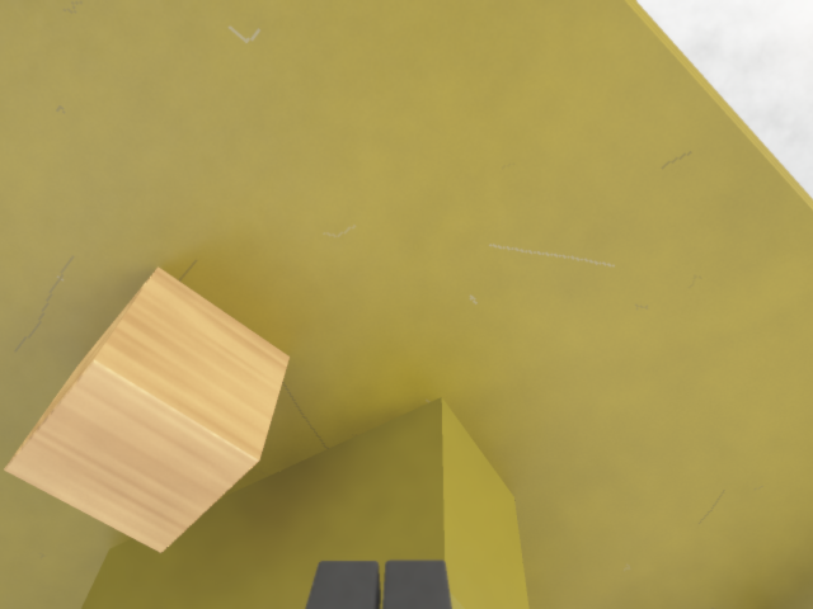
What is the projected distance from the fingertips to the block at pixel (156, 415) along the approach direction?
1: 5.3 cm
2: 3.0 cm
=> 1
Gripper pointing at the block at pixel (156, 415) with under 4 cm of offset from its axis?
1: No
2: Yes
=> 1
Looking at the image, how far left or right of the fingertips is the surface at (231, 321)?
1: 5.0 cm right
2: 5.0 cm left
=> 2
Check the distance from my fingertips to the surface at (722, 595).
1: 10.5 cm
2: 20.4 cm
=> 2
